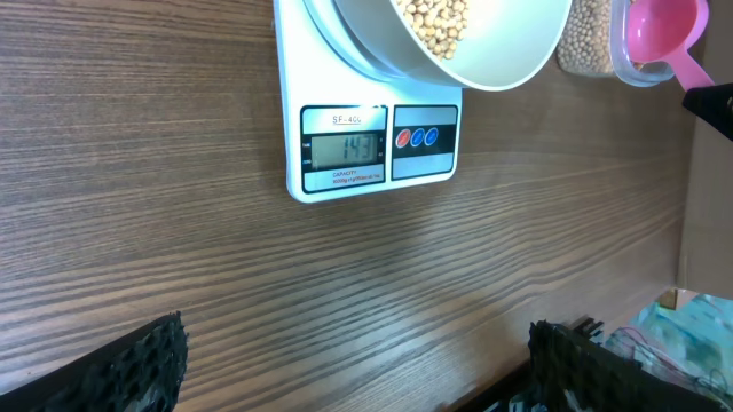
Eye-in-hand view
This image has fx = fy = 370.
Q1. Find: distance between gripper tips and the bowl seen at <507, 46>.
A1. approximately 0.224 m

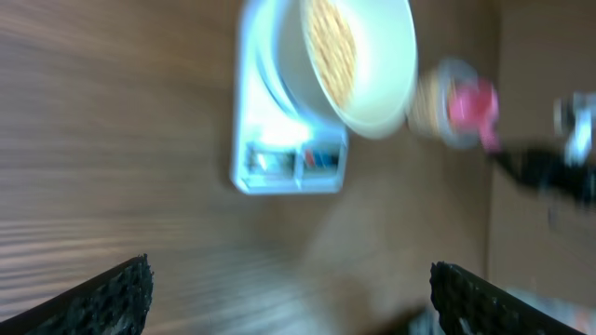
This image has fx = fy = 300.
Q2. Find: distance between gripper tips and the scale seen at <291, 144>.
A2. approximately 0.234 m

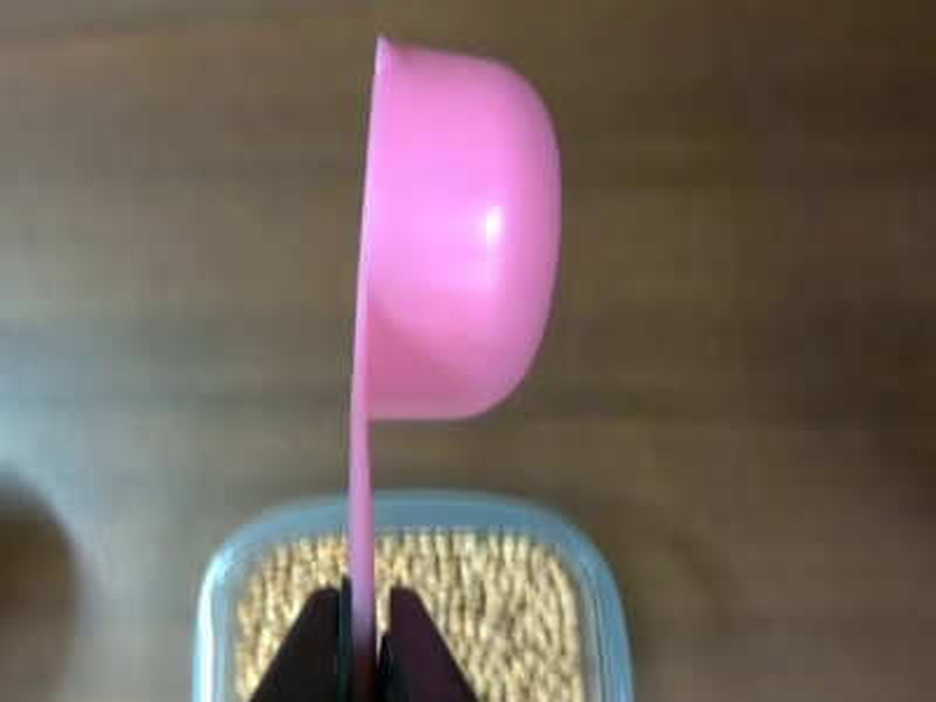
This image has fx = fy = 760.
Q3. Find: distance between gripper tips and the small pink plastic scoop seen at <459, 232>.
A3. approximately 0.056 m

